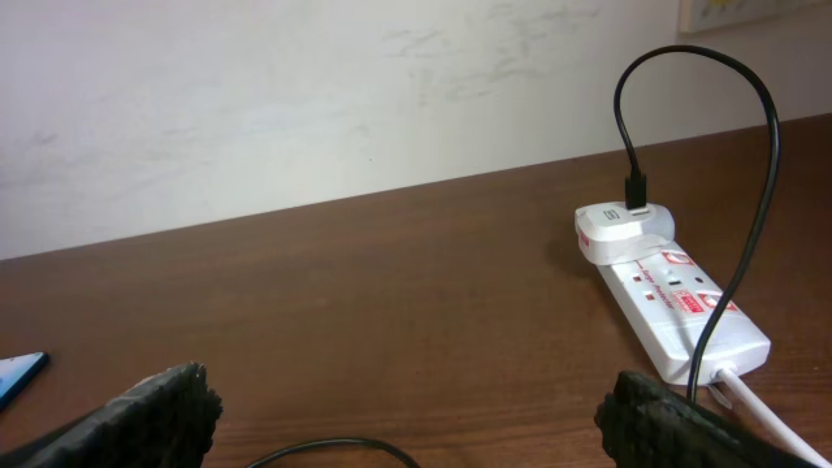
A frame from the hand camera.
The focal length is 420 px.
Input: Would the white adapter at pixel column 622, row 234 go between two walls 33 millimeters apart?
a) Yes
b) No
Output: b) No
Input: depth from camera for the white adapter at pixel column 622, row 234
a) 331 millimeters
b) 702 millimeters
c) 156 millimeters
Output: a) 331 millimeters
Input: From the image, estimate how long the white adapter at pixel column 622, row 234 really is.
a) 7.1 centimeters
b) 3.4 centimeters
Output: a) 7.1 centimeters
